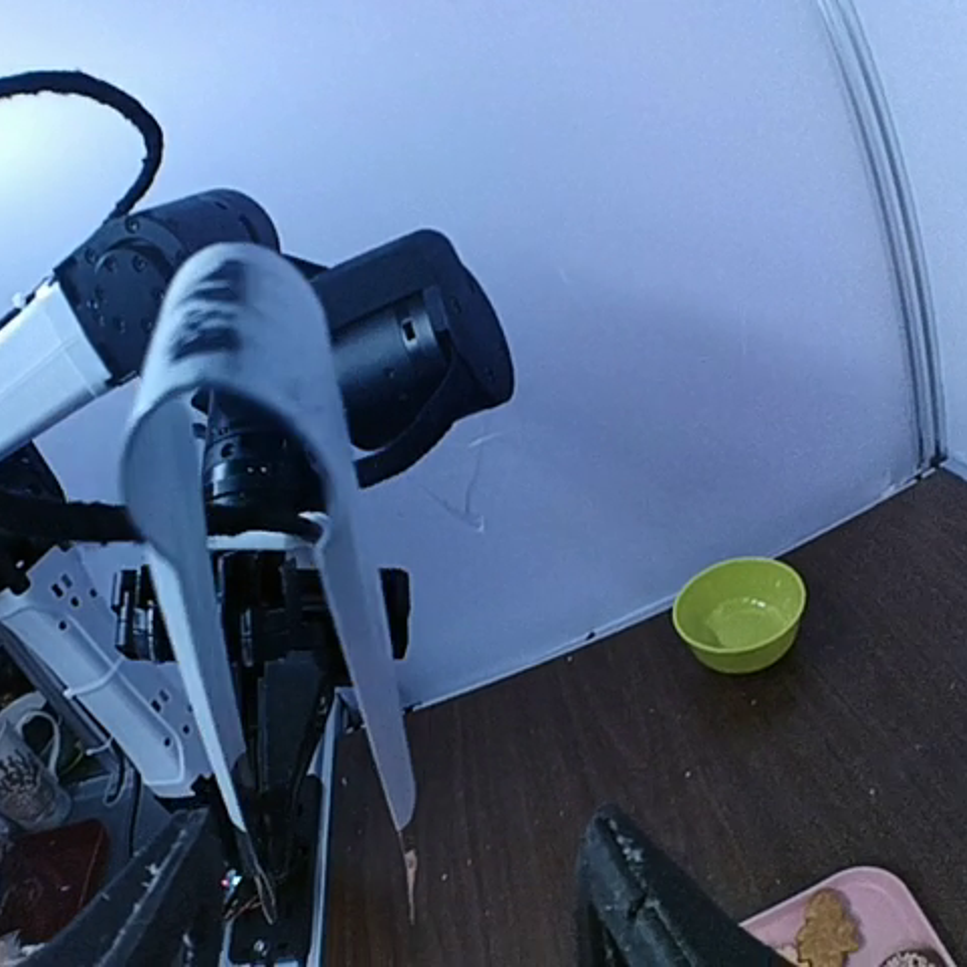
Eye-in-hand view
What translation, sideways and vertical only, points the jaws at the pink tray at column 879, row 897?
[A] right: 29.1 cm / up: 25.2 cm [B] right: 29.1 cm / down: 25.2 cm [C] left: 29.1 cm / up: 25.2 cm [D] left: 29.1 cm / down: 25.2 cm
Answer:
B
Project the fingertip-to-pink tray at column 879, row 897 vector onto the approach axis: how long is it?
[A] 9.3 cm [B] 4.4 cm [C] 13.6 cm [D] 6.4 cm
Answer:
A
